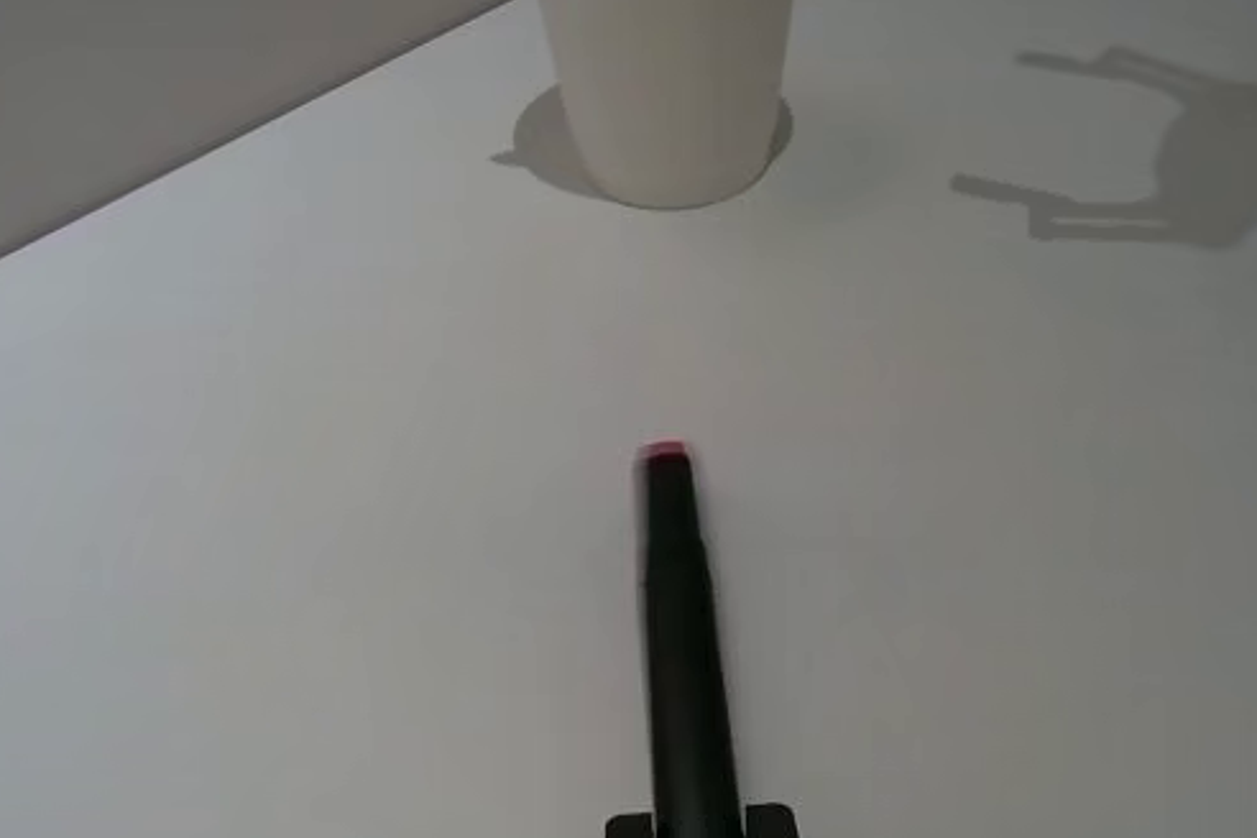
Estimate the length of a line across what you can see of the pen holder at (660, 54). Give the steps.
True span ≈ 6.7 cm
Opposite edges: (550, 51), (781, 67)
Apparent span = √((781 - 550)² + (67 - 51)²) = 232 px
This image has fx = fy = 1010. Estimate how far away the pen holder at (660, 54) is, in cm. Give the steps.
Distance from the camera = focal length · true span / apparent span = 1010 · 6.7 / 232 = 29.2 cm
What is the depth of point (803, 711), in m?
0.205
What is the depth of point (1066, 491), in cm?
23.7
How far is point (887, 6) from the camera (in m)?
0.397
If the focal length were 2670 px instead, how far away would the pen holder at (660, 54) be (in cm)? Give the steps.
Distance from the camera = focal length · true span / apparent span = 2670 · 6.7 / 232 = 77.1 cm
